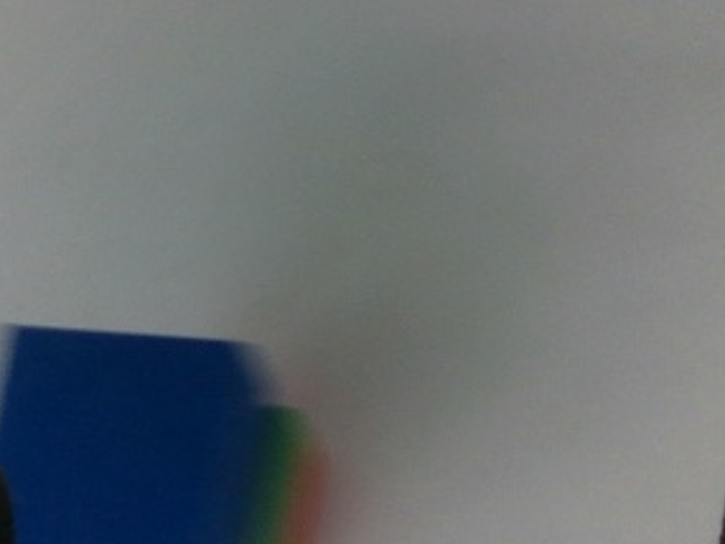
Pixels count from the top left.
Compute the norm of the vector from pixel 405,519 to pixel 711,118. Answer in cm. Leave out the unit. -> 18.1
i need the depth for pixel 591,341
Answer in cm. Leave out the unit. -> 39.8
What distance is there between pixel 423,344 and pixel 174,62 in cm? Leave out the unit. -> 14.5
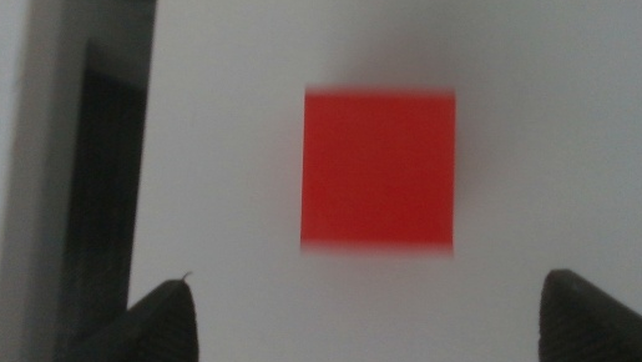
Compute the norm of the vector from pixel 281,89 to pixel 182,70. Answer in cm. Leave out the unit. -> 4.3
i need the depth for pixel 232,298
Answer in cm. Leave out the unit. -> 24.4
What distance is there between pixel 484,129 and pixel 218,130 in cm? Leave out the unit. -> 11.4
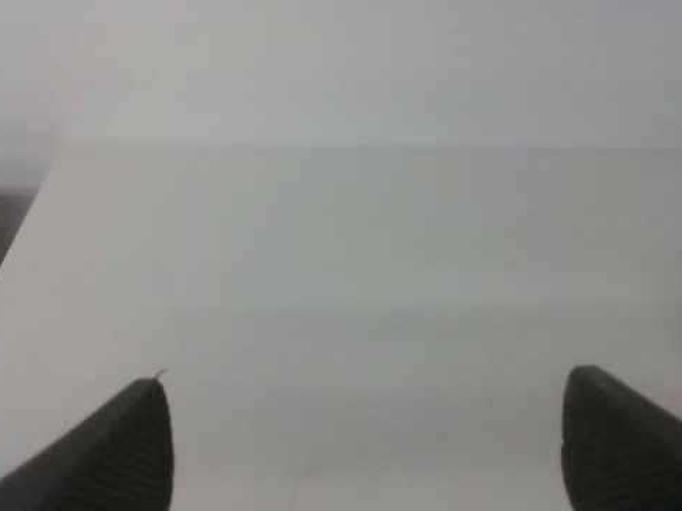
Compute the norm of the vector from pixel 401,463 to pixel 50,233. Answer in cm. Leave out the unit. -> 34.6
i need the depth for pixel 380,364
Answer in cm. Leave out the unit. -> 44.3
What distance is there between pixel 0,97 and pixel 250,440 in cm? Leave out the unit. -> 42.3
